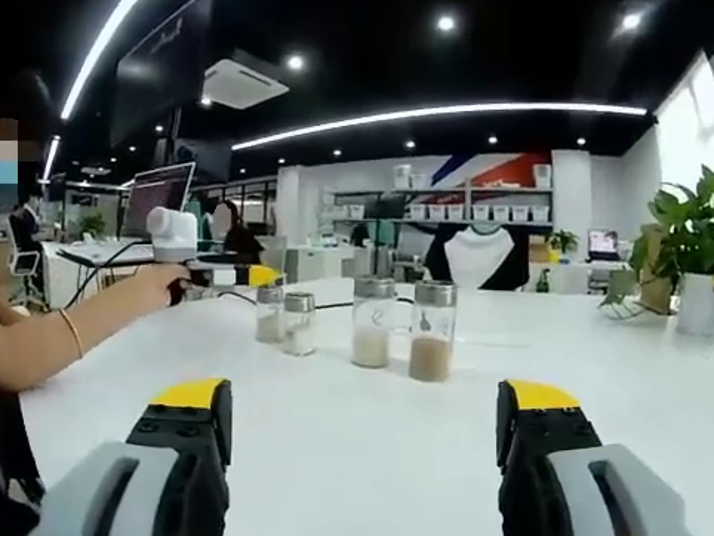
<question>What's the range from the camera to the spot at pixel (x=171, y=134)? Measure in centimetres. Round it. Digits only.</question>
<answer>78</answer>
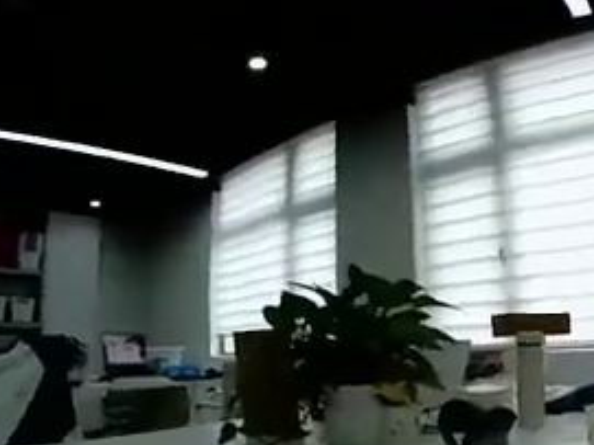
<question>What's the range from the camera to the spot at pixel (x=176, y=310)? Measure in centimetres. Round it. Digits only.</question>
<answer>479</answer>
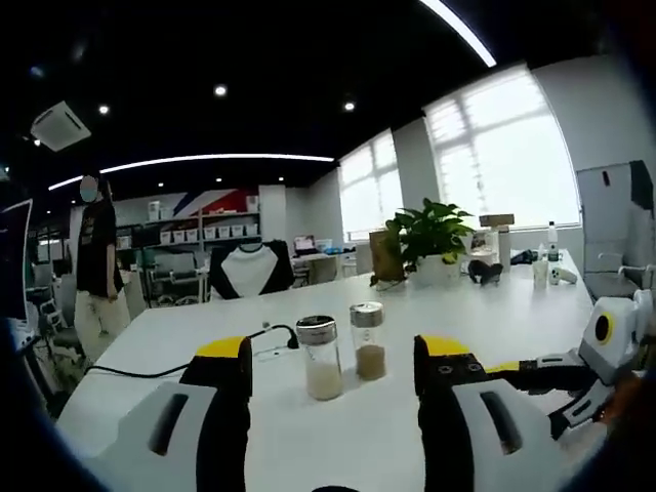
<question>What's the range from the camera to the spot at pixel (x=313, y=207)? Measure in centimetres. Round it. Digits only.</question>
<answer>545</answer>
